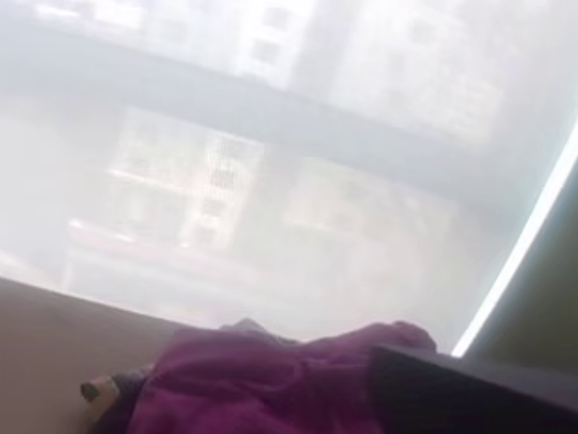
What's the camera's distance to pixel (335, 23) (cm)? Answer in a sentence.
It's about 74.4 centimeters away.
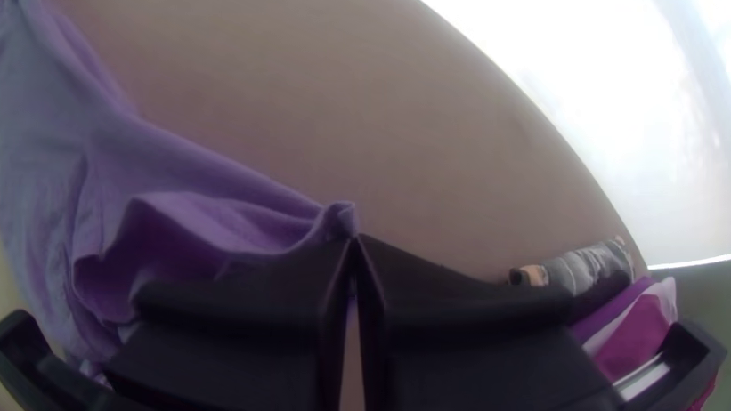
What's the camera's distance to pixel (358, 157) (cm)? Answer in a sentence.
It's about 19.7 centimeters away.
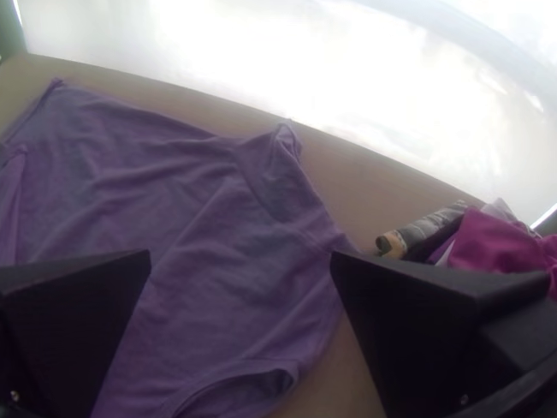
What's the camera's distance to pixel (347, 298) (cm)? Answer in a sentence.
It's about 10.0 centimeters away.
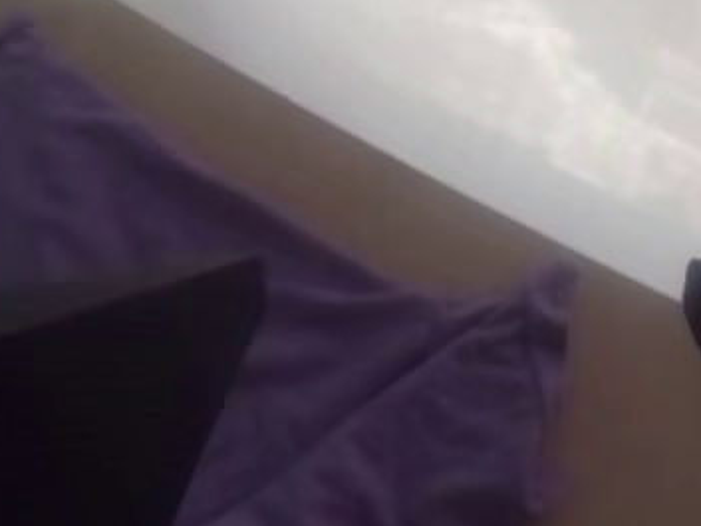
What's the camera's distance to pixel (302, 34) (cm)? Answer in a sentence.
It's about 72.3 centimeters away.
